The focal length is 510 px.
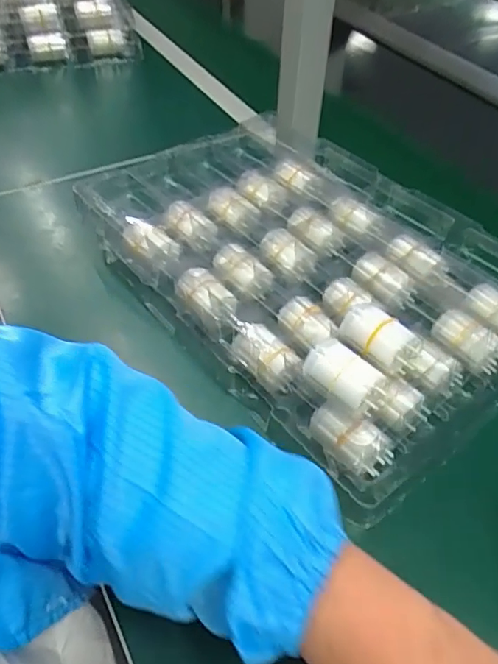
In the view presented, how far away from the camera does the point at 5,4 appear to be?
2.947ft

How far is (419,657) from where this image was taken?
0.733 feet

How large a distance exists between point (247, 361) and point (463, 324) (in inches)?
7.84

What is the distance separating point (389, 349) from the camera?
1.305ft

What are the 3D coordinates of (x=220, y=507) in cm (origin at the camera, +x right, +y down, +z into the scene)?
(-1.4, 8.8, 25.5)

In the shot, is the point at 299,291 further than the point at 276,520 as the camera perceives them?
Yes

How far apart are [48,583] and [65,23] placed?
0.96 meters

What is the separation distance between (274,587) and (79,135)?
93.5cm

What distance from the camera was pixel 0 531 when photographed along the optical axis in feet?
0.84

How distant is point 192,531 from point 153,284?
28.9 centimetres

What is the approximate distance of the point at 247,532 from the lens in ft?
0.81

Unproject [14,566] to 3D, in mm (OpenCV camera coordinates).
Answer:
(-124, 125, 271)

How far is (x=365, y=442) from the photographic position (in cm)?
38.0

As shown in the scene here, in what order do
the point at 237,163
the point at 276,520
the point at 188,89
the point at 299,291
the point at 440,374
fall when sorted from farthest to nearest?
1. the point at 188,89
2. the point at 237,163
3. the point at 299,291
4. the point at 440,374
5. the point at 276,520

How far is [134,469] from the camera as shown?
26.7 centimetres

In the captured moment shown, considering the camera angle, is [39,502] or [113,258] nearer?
[39,502]

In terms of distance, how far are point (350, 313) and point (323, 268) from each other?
0.348ft

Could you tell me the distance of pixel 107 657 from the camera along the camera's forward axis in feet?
1.18

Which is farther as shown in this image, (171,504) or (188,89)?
(188,89)

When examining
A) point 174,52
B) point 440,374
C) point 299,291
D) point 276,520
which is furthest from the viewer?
point 174,52

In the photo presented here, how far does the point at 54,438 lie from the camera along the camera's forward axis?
257 mm

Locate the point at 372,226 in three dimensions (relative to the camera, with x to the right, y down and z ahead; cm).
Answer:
(13.8, -11.7, 57.6)

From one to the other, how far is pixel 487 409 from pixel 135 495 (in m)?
0.32
